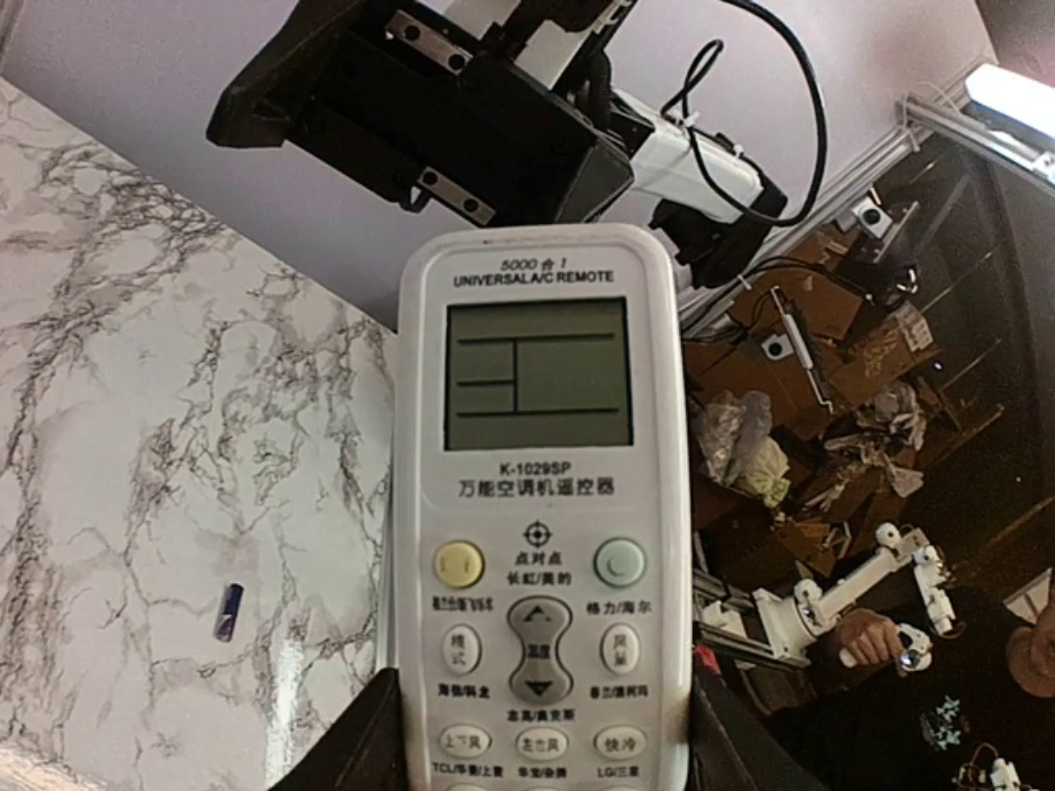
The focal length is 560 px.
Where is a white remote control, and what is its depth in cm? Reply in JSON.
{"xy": [539, 495], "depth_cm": 8.4}
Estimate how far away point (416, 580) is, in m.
0.08
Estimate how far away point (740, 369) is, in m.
2.44
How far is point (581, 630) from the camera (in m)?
0.08
